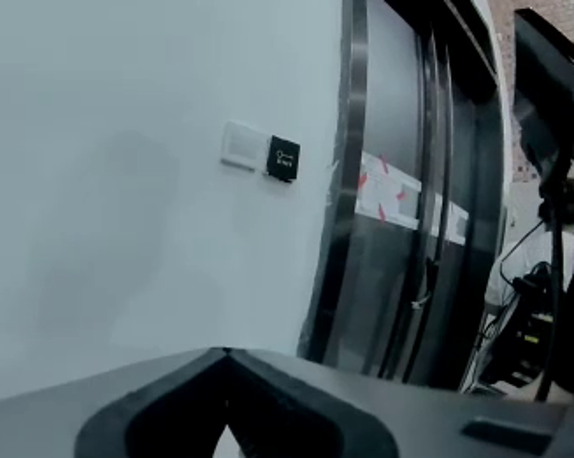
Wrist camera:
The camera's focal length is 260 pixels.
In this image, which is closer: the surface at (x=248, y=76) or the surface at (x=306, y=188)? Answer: the surface at (x=248, y=76)
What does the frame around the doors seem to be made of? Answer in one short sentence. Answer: It seems to be made of dark metal.
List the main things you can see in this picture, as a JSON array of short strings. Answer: ["pale wall", "white wall plate", "black square with a key symbol", "dark double doors", "long vertical door handles", "white paper with red marks", "brick wall", "black cables", "dark gripper"]
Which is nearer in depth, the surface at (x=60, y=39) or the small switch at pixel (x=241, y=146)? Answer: the surface at (x=60, y=39)
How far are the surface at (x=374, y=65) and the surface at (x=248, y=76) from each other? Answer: approx. 81.0cm
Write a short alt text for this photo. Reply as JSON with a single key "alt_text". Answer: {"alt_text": "Tilted wide-angle view past a dark gripper toward a pale wall with a white plate and a black square on it, next to dark doors with long vertical handles."}
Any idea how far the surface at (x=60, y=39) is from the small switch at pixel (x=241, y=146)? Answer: approx. 40.2cm
